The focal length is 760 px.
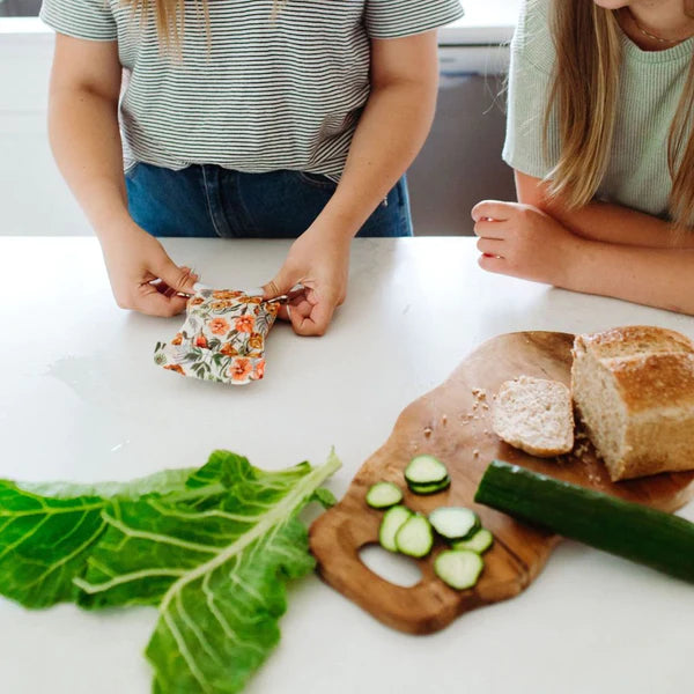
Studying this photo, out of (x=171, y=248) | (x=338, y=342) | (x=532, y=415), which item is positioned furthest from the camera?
(x=171, y=248)

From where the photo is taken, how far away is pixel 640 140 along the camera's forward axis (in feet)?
3.89

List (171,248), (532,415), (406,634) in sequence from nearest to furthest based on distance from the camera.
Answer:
(406,634)
(532,415)
(171,248)

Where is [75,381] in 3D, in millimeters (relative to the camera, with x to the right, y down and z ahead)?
(-363, 46, 1016)

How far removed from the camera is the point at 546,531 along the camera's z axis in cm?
77

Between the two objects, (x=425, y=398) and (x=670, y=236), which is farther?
(x=670, y=236)

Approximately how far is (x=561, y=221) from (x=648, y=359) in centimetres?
42

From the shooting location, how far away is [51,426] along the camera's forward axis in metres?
0.94

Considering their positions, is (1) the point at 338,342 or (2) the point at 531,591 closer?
(2) the point at 531,591

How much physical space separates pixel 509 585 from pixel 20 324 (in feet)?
2.63

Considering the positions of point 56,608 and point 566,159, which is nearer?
point 56,608

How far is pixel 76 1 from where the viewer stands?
3.71 feet

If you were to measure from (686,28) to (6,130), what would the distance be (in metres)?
1.78

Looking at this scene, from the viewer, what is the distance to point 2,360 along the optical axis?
1.06m

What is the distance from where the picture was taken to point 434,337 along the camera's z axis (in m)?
1.07

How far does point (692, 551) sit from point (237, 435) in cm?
51

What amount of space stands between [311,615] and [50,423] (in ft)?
1.44

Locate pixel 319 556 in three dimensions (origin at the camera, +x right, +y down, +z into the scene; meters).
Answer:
(-0.03, 0.21, 0.75)

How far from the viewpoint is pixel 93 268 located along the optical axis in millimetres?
1256

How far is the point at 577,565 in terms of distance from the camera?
0.76 metres

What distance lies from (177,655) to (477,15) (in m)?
1.87

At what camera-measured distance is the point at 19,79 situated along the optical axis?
2.05 meters

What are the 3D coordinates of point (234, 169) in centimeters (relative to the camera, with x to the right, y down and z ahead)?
(-19, -29, 125)
